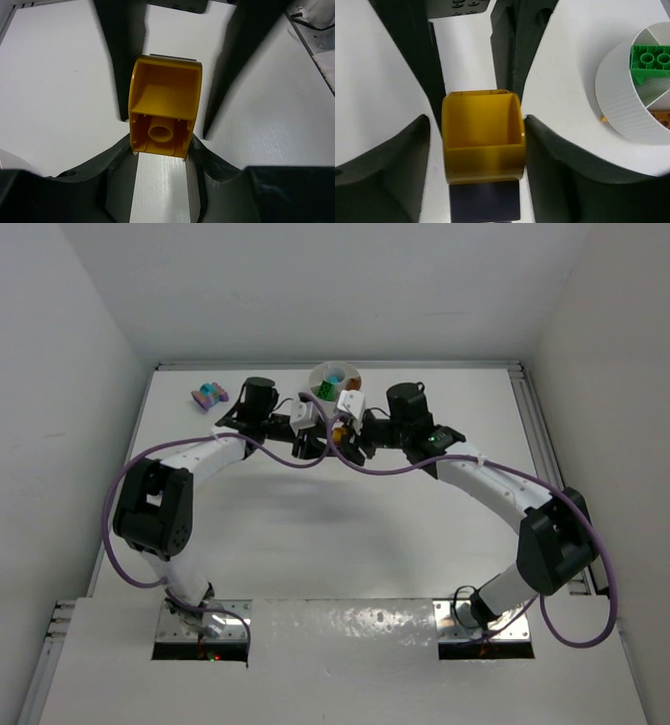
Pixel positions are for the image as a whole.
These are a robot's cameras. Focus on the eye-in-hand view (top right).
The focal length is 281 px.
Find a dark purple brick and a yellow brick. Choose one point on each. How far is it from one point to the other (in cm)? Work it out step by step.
Dark purple brick: pixel (483, 207), depth ≈ 12.5 cm
Yellow brick: pixel (483, 129), depth ≈ 12.2 cm
Gap across the image ≈ 3.6 cm
Depth gap = 12.5 - 12.2 = 0.3 cm
Straight-line distance = √(gap across the image² + depth gap²) = √(3.6² + 0.3²) = 3.6 cm
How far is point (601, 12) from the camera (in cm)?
44.9
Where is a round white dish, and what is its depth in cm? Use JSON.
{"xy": [619, 100], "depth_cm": 33.2}
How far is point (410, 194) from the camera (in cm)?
10.8
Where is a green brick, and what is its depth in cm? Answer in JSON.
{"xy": [656, 60], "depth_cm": 30.7}
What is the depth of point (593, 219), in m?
0.060
